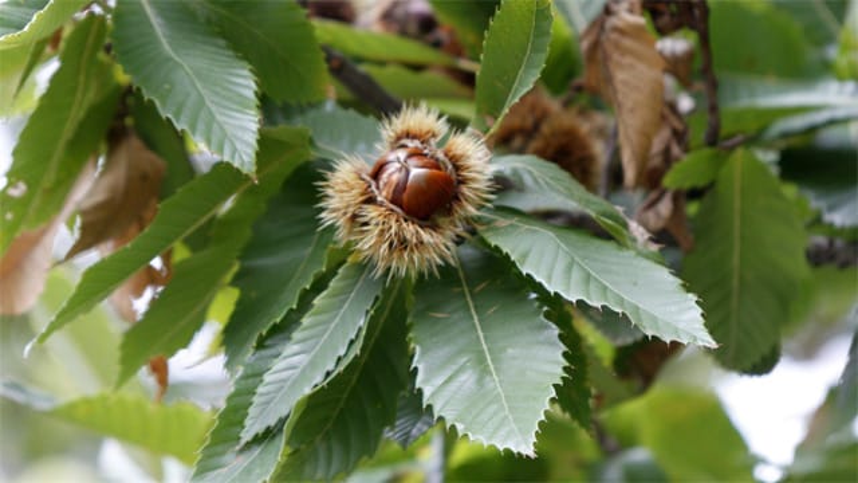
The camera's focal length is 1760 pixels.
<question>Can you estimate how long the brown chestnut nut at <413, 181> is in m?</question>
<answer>Approximately 0.031 meters</answer>
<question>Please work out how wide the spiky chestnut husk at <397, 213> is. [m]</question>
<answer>Approximately 0.060 meters</answer>
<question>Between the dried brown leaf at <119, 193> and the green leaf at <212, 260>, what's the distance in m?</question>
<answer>Approximately 0.065 meters</answer>
